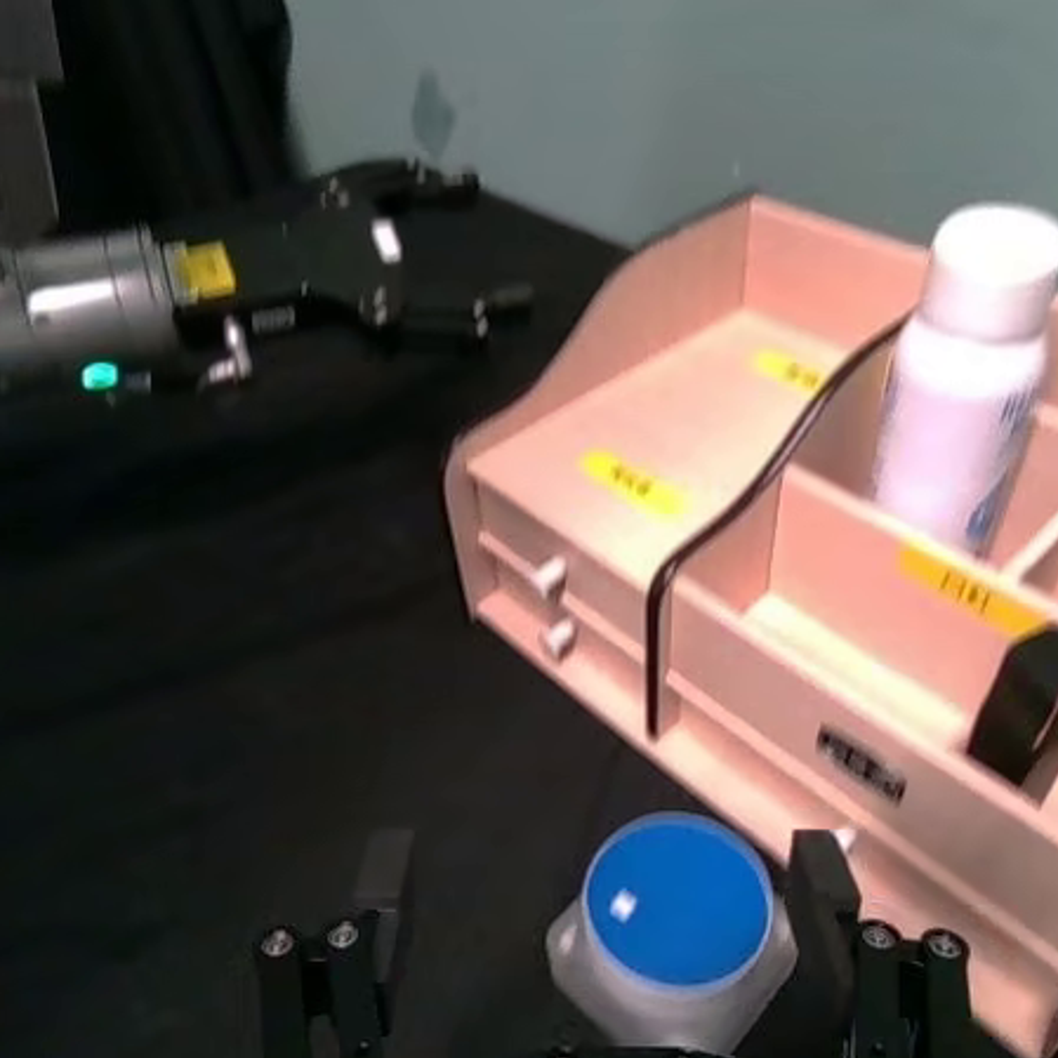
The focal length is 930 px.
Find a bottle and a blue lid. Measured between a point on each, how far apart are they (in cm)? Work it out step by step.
Bottle: at (971, 352), depth ≈ 26.3 cm
Blue lid: at (677, 889), depth ≈ 26.6 cm
Difference in the image plane ≈ 17.5 cm
Depth difference = 26.6 − 26.3 = 0.3 cm
Straight-line distance = √(difference in the image plane² + depth difference²) = √(17.5² + 0.3²) = 17.5 cm
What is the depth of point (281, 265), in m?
0.389
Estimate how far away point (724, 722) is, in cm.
32.2
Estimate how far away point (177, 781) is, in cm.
37.1
